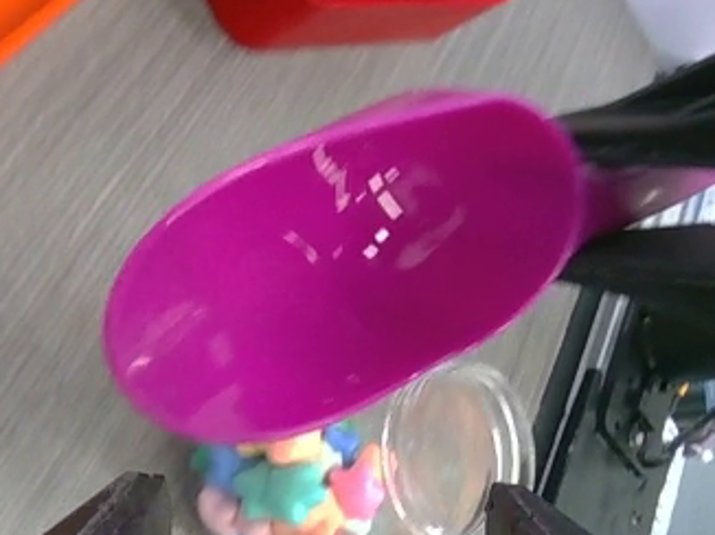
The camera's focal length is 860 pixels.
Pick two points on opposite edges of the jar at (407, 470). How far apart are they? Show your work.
True size ≈ 12.9 cm
Edges: (216, 534), (531, 430)
Size in the image = √((531 − 216)² + (534 − 430)²) = 332 px
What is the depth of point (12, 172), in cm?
32.1
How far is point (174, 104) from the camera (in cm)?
37.7
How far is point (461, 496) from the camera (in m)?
0.290
